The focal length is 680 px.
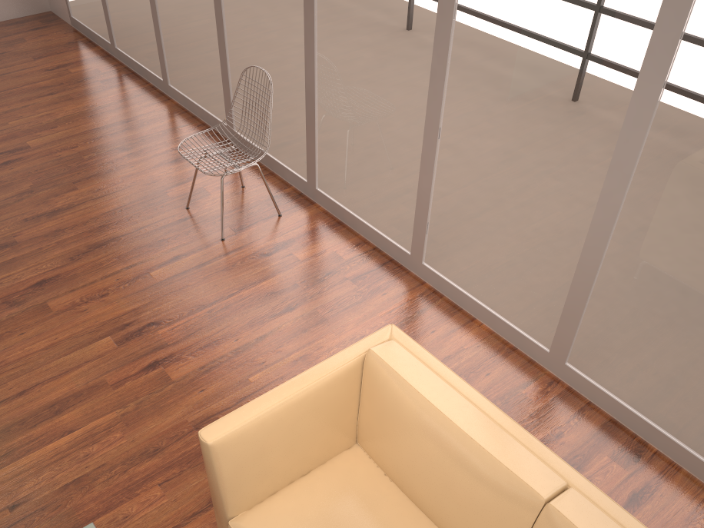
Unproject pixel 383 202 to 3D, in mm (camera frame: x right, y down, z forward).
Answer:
(187, -359, 4058)

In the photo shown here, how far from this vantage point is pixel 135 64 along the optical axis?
618 centimetres

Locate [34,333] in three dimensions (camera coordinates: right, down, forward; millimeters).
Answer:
(-1712, 376, 3596)

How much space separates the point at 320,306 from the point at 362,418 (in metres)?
1.37

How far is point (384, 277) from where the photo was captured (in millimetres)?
4060

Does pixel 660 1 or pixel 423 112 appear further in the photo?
pixel 423 112

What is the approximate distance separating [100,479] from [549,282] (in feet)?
7.39

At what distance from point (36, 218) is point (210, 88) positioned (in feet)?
5.39

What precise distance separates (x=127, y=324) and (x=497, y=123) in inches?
85.9

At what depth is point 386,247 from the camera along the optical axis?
4.20m

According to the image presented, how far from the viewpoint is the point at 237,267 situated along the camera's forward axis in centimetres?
410

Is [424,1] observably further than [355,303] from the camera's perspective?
No

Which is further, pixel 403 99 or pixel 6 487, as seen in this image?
pixel 403 99

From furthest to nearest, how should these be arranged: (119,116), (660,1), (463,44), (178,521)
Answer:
(119,116), (463,44), (178,521), (660,1)

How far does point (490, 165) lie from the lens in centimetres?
329

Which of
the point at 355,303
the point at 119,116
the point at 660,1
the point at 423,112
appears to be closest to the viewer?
the point at 660,1

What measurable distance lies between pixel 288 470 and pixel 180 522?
0.67 m

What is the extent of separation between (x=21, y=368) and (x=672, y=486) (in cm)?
317

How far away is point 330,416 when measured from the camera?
8.03ft

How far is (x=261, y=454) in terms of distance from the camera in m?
2.28

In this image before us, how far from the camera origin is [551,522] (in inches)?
76.1

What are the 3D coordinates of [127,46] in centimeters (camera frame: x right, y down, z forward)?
(-200, -193, 619)

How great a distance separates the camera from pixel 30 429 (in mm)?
3095
